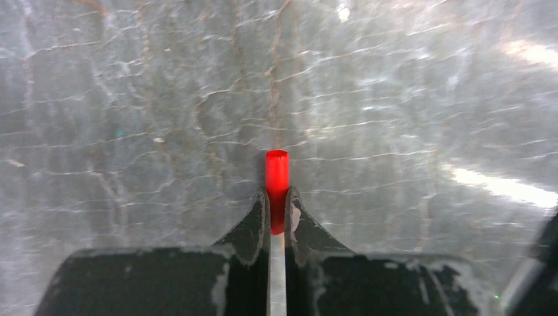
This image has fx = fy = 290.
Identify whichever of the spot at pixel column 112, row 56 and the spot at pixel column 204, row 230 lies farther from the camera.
The spot at pixel column 204, row 230 lies farther out.
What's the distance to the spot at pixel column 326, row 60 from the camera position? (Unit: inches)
Roughly 5.2 in.
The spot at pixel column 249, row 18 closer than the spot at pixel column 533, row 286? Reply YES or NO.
YES.
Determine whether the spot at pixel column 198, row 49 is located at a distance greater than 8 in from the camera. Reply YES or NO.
NO.
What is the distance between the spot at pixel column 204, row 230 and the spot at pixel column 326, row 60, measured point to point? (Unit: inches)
Estimated: 4.3 in.
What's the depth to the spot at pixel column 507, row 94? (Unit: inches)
Around 5.6 in.
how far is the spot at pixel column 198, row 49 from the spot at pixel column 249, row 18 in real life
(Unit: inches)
Estimated: 1.1 in.
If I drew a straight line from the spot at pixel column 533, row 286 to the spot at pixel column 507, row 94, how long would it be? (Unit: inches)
5.2 in
